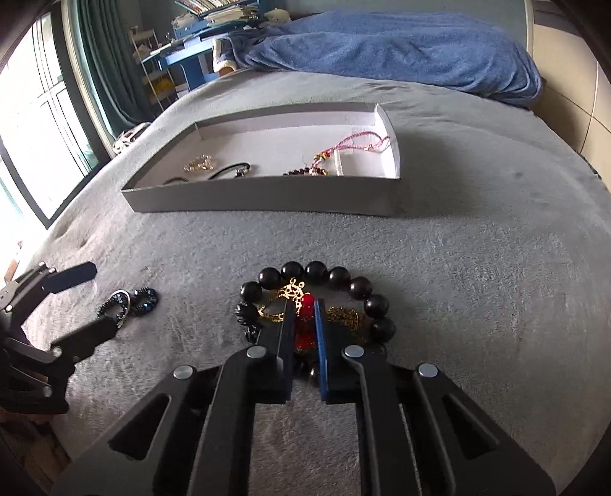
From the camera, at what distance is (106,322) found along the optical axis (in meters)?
0.104

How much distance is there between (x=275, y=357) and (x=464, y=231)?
0.563 feet

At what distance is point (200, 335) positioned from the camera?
0.132m

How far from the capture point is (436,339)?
11.3cm

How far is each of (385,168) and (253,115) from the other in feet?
0.709

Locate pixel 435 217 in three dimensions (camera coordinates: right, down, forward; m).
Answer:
(0.110, -0.027, 0.173)

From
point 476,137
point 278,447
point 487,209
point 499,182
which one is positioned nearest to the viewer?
point 278,447

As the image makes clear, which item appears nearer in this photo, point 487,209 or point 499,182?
point 487,209

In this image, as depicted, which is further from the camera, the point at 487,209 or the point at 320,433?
the point at 487,209

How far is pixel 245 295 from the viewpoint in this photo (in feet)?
0.458

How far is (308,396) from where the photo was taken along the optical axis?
0.104 metres

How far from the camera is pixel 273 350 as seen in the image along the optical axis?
81mm

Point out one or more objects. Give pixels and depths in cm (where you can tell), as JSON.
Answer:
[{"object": "grey tray", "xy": [267, 198], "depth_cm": 18.6}, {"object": "black bead bracelet", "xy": [316, 271]}]

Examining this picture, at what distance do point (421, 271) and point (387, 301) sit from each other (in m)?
0.040

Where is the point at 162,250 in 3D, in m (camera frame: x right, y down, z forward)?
(-0.127, 0.000, 0.187)

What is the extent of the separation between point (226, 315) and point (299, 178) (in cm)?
10.7

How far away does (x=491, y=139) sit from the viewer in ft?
0.903

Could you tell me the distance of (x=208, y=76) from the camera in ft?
4.688
